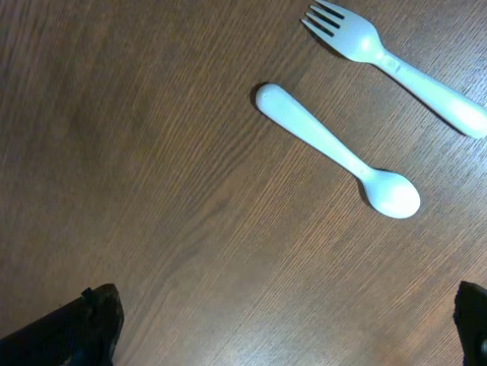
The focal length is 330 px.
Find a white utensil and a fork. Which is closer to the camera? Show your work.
White utensil: at (392, 193), depth ≈ 26.0 cm
Fork: at (349, 34), depth ≈ 22.0 cm
Comparison: 22.0 < 26.0
Closer to the camera: fork
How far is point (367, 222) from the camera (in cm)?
27.8
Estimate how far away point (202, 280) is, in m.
0.30
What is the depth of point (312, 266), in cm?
29.3
